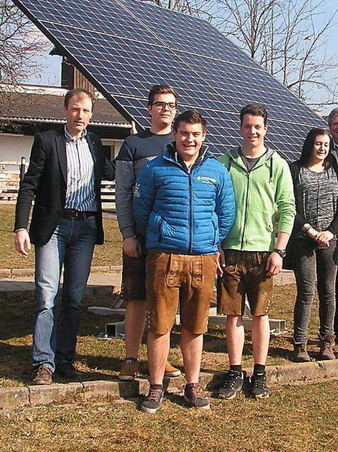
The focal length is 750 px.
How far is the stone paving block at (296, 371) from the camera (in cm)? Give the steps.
Endpoints: (273, 373), (321, 369)
Physical size ~ 35.7 cm
Apparent size = sqrt((321 - 273)**2 + (373 - 369)**2) = 48 px
Depth = focal length * physical size / apparent size = 750 * 35.7 / 48 = 557.8 cm
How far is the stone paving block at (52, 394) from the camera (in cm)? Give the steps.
Endpoints: (29, 396), (82, 391)
Physical size ~ 34.5 cm
Apparent size = sqrt((82 - 29)**2 + (396 - 391)**2) = 53 px
Depth = focal length * physical size / apparent size = 750 * 34.5 / 53 = 488.2 cm
